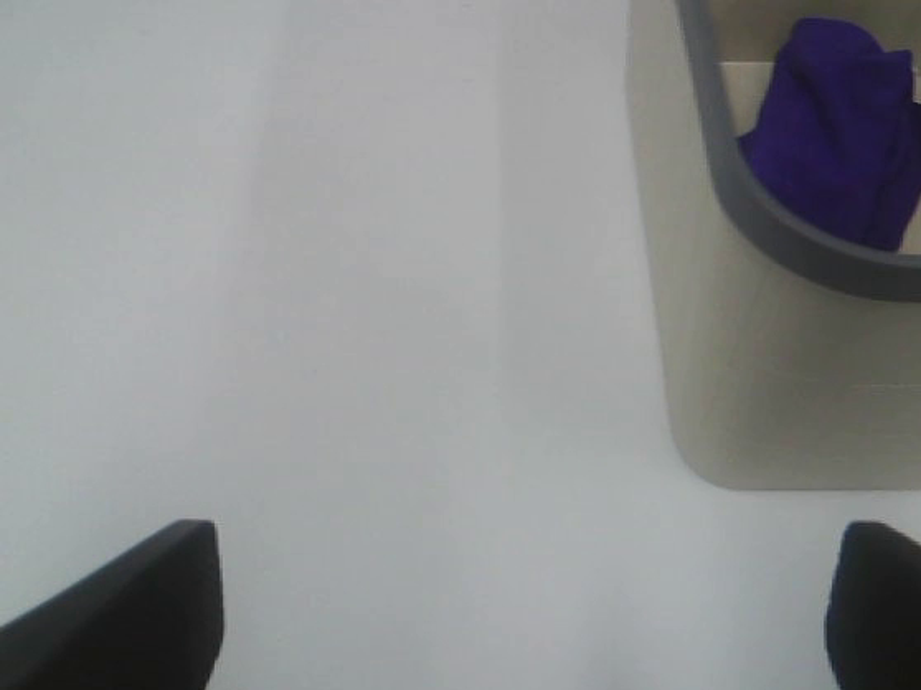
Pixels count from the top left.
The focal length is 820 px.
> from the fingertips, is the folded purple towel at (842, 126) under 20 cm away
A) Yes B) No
B) No
